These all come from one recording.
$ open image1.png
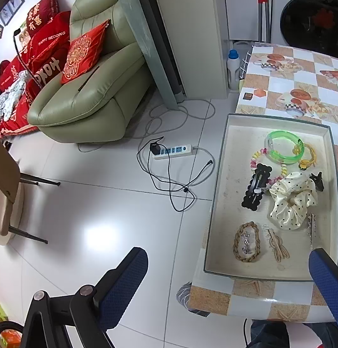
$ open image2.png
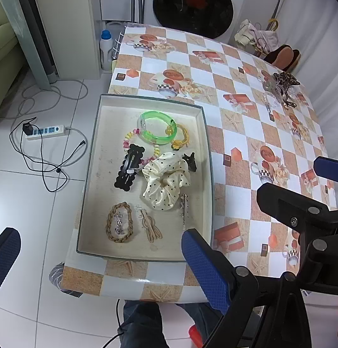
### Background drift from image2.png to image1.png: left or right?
right

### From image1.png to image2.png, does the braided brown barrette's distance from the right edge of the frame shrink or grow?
grow

